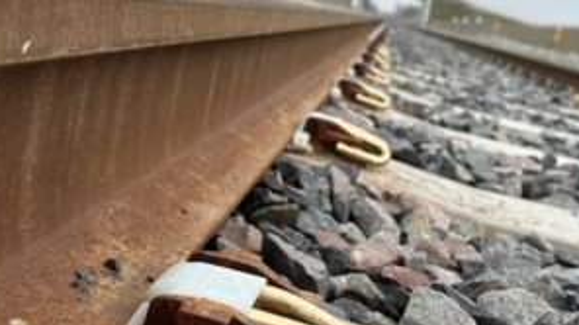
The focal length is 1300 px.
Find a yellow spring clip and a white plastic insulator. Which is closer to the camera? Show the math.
Yellow spring clip: pixel (343, 139), depth ≈ 134.5 cm
White plastic insulator: pixel (210, 284), depth ≈ 69.7 cm
Depths: 69.7 < 134.5
Closer: white plastic insulator
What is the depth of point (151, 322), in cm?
67.6
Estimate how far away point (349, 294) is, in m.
0.951
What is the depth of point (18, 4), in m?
0.578
